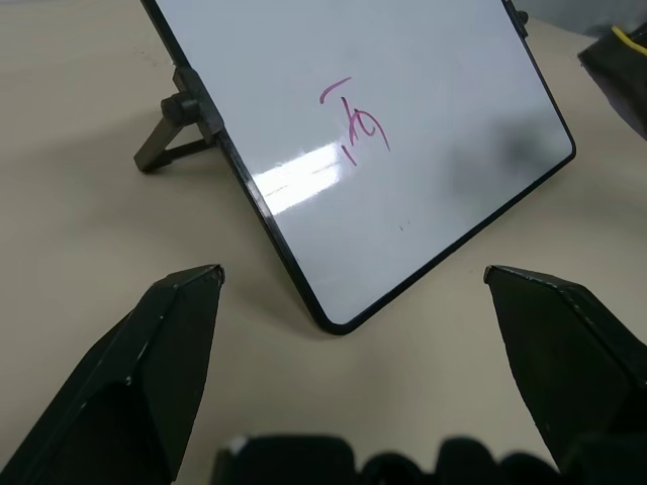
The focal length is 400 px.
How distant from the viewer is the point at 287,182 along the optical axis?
0.190m

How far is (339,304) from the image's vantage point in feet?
0.623

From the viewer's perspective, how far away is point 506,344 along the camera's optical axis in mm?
95

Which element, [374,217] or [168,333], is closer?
[168,333]

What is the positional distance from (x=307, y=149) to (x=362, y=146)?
1.33 inches

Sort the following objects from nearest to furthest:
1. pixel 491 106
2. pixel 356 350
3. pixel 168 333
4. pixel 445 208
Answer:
1. pixel 168 333
2. pixel 356 350
3. pixel 445 208
4. pixel 491 106

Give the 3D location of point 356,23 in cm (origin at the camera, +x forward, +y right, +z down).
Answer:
(23.2, 1.9, -13.0)

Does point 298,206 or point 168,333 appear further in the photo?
point 298,206

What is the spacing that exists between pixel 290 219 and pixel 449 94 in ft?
0.489

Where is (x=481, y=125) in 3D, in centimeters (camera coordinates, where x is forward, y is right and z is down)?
(26.9, 10.7, -8.1)

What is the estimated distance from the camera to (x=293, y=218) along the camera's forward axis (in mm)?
188

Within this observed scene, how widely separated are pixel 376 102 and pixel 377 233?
0.078m

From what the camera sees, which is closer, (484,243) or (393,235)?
(393,235)

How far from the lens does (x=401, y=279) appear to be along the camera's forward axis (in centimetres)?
20.9

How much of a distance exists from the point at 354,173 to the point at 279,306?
79 mm

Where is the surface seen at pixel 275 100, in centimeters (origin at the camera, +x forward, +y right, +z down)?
(19.5, -2.3, -7.1)

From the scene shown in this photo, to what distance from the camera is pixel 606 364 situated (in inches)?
2.48

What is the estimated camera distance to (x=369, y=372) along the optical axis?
0.592 ft

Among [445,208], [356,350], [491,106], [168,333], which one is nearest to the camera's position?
[168,333]

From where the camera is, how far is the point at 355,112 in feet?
0.714

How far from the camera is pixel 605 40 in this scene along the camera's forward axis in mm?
189

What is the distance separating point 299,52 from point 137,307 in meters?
0.178

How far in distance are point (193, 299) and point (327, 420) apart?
0.105 meters
